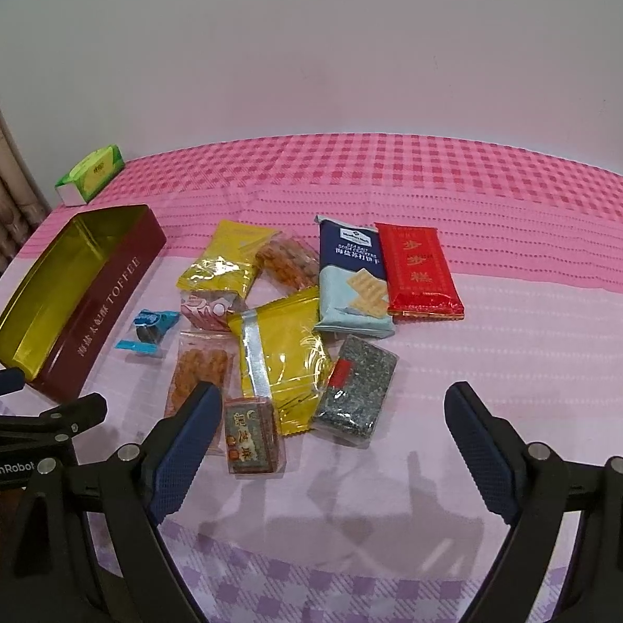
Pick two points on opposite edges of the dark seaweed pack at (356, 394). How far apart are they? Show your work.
Actual size ~ 3.4 cm
Edge pixels: (328, 383), (382, 404)
Size in pixels = sqrt((382 - 328)**2 + (404 - 383)**2) = 58 px
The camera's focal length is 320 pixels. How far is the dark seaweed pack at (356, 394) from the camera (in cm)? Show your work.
Depth = focal length * actual size / size in pixels = 320 * 3.4 / 58 = 18.8 cm
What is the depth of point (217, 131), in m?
0.501
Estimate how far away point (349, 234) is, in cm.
27.1
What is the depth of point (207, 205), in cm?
38.0
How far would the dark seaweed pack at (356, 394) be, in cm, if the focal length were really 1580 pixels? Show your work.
Depth = focal length * actual size / size in pixels = 1580 * 3.4 / 58 = 92.6 cm
